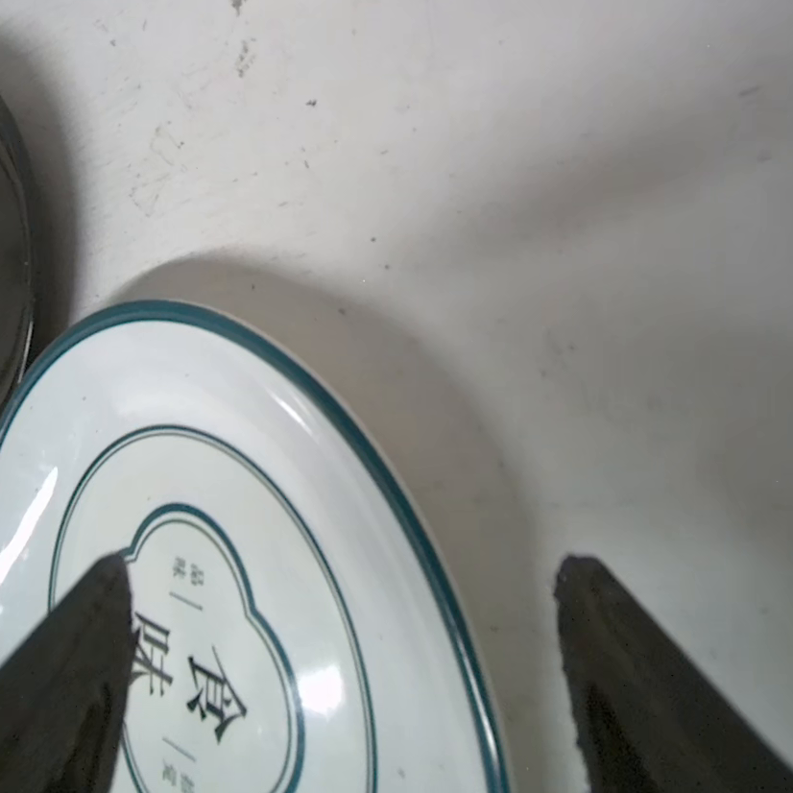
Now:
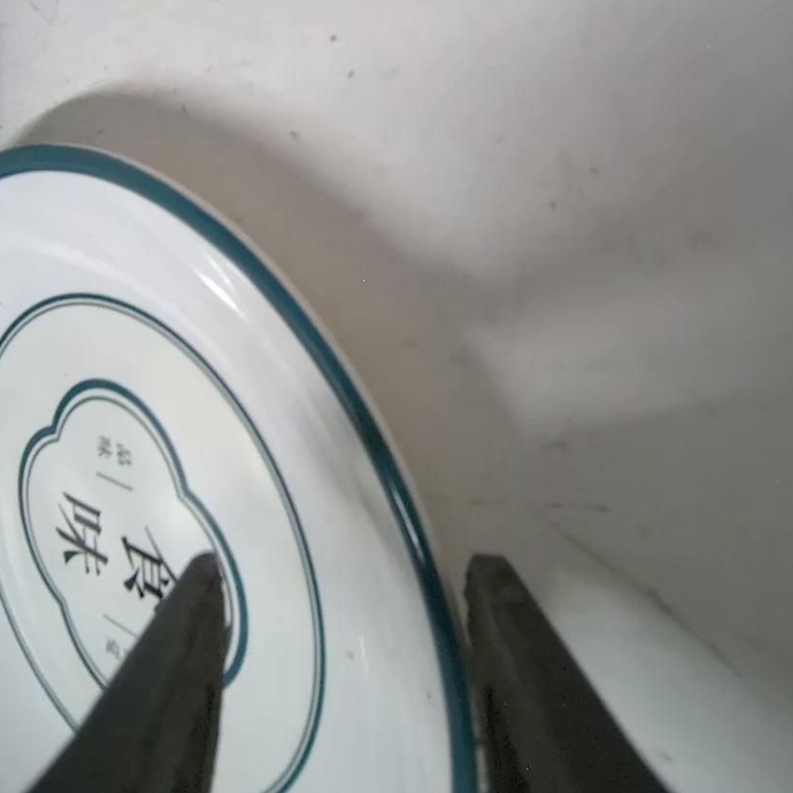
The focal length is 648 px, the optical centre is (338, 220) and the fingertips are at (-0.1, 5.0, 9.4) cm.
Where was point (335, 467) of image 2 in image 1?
[395, 585]
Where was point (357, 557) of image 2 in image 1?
[411, 675]
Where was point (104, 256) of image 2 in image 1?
[193, 392]
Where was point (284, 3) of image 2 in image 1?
[336, 211]
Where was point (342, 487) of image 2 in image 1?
[400, 605]
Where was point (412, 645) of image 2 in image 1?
[461, 763]
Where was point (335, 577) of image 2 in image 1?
[389, 695]
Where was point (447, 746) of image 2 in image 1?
out of view
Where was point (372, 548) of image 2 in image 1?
[426, 665]
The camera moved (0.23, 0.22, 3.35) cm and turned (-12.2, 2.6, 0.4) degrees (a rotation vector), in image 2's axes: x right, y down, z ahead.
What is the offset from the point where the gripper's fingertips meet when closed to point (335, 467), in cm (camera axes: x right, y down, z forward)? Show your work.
In image 1: (395, 585)
Lens distortion: small, but non-square pixels can throw off triangulation
Estimated depth ≈ 11.1 cm
Right of the camera ≈ 0.0 cm
Down from the camera ≈ 4.0 cm
Offset = (right, down, depth) − fingertips = (0.0, 4.0, 11.1) − (-0.1, 5.0, 9.4) = (0.1, -1.0, 1.7) cm
Between the fingers? no
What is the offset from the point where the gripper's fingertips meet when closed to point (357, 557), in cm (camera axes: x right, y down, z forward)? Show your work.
In image 1: (411, 675)
Lens distortion: small, but non-square pixels can throw off triangulation
Estimated depth ≈ 11.2 cm
Right of the camera ≈ 0.3 cm
Down from the camera ≈ 5.5 cm
Offset = (right, down, depth) − fingertips = (0.3, 5.5, 11.2) − (-0.1, 5.0, 9.4) = (0.4, 0.5, 1.8) cm
Between the fingers? maybe
